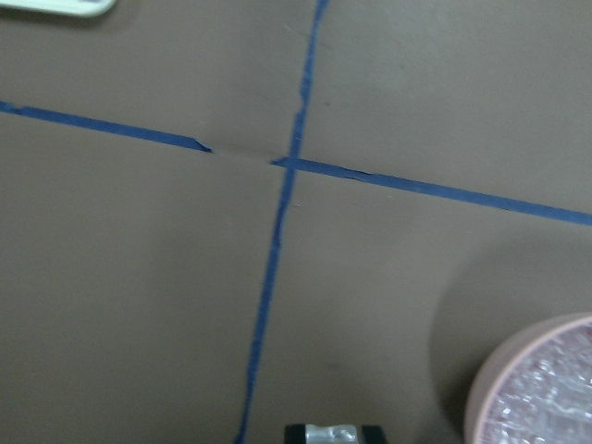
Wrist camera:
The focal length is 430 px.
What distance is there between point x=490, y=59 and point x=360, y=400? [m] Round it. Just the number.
0.32
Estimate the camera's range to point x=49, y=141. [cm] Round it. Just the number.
40
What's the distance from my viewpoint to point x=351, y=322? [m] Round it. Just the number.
0.38
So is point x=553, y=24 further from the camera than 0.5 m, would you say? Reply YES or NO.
NO
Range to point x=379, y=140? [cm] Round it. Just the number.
38
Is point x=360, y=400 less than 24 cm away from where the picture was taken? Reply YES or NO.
NO
